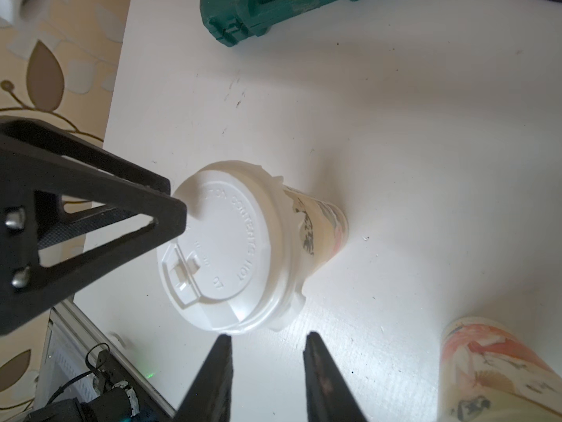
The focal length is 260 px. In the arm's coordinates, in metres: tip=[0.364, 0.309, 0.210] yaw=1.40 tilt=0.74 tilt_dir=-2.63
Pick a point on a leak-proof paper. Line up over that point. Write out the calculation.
Leak-proof paper: at (289, 310)
Going straight down, the gripper lands at: (363, 270)
Gap right in the image ≈ -0.013 m
Gap up in the image ≈ -0.001 m
Image right, in the arm's axes = (cos(yaw), sin(yaw)) = (cos(1.40), sin(1.40)) = (0.170, 0.985)
Image up, in the arm's axes = (-sin(yaw), cos(yaw)) = (-0.985, 0.170)
Move = gap right × image right + gap up × image up = -0.013 × (0.170, 0.985) + (-0.001) × (-0.985, 0.170) = (-0.001, -0.013) m
New position = tip + move = (0.364, 0.309) + (-0.001, -0.013) = (0.363, 0.296) m
Distance to move = √((-0.001)² + (-0.013)²) = 0.013 m
Lined up to begin with (within 0.02 m)? 0.013 < 0.02, so yes
